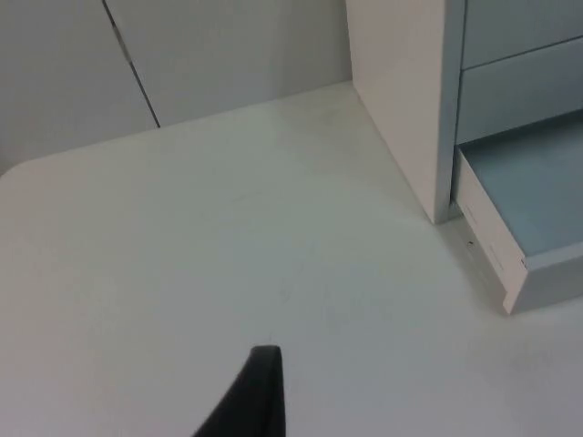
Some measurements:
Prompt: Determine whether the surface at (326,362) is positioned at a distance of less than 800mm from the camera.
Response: Yep.

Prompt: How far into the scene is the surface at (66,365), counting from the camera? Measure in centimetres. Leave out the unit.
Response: 51.5

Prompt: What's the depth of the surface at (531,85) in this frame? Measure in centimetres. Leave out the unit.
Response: 45.5

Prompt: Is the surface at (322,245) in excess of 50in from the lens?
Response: Nope.

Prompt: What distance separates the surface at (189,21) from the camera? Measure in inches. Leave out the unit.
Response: 24.9

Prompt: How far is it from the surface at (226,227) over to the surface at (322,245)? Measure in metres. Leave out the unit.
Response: 0.110

